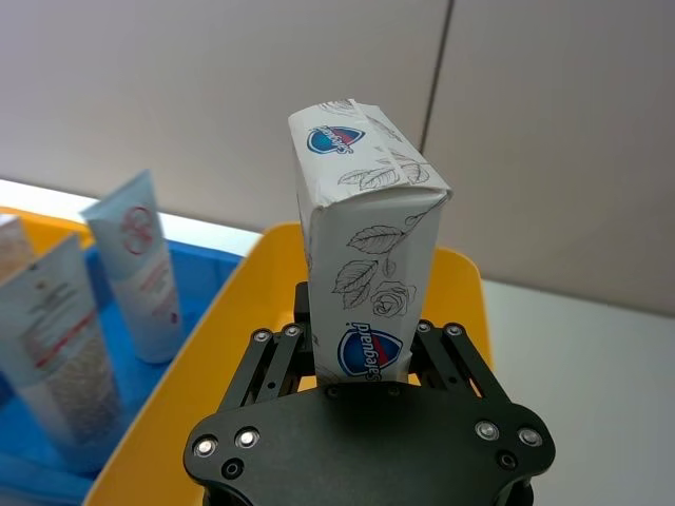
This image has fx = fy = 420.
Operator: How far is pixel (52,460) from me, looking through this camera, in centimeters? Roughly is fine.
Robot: 31
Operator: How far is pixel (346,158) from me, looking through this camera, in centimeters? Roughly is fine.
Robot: 11
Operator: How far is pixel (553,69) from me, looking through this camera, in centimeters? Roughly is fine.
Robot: 37
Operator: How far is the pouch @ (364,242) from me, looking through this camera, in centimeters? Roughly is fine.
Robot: 10
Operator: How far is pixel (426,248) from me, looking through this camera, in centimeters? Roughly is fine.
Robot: 10
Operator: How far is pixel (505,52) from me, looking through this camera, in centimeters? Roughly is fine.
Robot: 37
